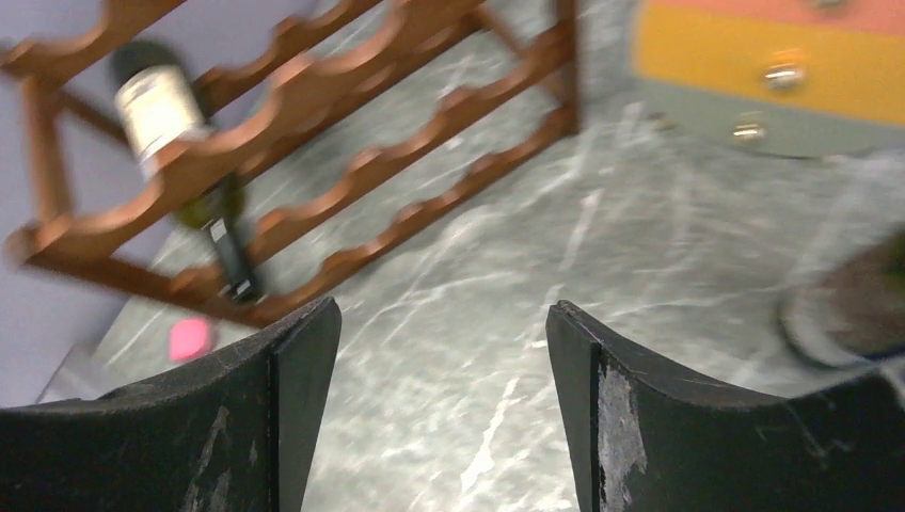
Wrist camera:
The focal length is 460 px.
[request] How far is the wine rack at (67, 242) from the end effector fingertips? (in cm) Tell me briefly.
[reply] It measures 30.1 cm.
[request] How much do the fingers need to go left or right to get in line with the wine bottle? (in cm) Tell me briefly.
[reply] 26.5 cm to the left, more or less.
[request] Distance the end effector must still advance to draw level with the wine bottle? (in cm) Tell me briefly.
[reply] Looks like 28.2 cm.
